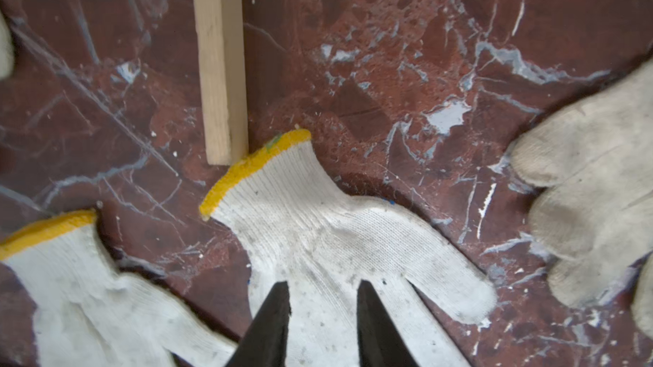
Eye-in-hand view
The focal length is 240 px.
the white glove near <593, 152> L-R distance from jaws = 13.5 cm to the right
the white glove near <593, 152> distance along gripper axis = 4.5 cm
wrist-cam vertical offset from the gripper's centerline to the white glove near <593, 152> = 3.6 cm up
